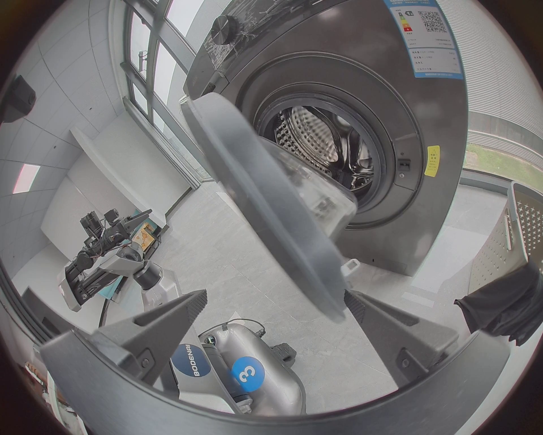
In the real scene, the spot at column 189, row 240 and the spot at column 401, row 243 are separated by 1.81 meters, point to point.
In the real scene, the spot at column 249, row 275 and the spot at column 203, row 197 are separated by 2.01 meters, point to point.
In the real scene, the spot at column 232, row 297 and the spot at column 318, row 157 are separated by 0.85 meters, point to point.
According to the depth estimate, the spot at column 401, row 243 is 0.31 meters from the camera.
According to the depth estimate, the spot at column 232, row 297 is 0.76 meters from the camera.
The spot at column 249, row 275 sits 0.81 meters from the camera.
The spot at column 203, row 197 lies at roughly 2.39 meters from the camera.
